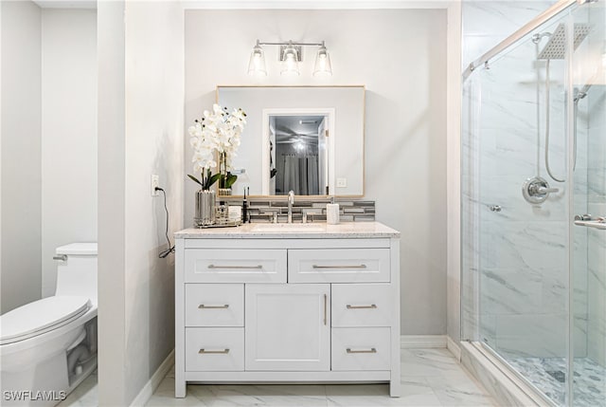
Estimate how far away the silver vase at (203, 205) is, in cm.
223.2
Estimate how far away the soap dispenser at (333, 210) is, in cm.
251.4
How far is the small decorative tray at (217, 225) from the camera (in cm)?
231.4
